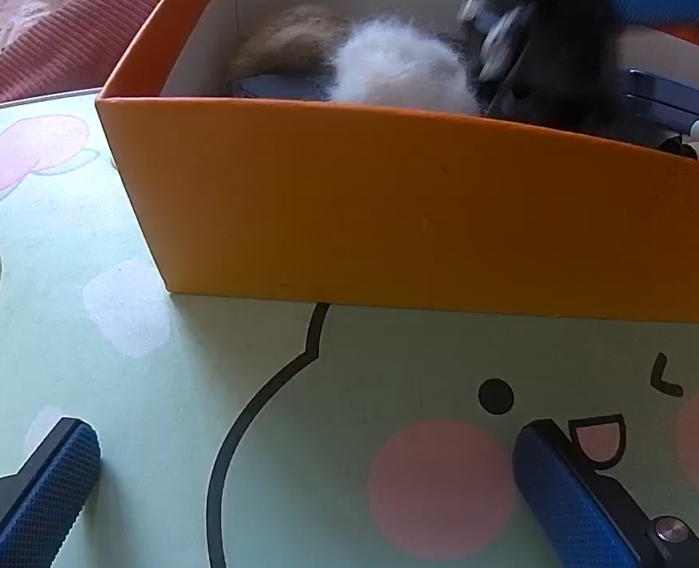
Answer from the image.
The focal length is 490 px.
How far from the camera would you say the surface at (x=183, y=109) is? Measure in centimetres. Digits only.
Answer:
8.1
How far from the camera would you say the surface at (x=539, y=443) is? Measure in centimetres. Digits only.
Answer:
10.0
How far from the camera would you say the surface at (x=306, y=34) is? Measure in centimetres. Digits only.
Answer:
14.7
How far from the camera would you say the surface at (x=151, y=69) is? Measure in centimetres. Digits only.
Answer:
10.1
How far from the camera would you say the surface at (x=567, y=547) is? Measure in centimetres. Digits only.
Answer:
8.2
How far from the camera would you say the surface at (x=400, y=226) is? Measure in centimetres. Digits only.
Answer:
10.6
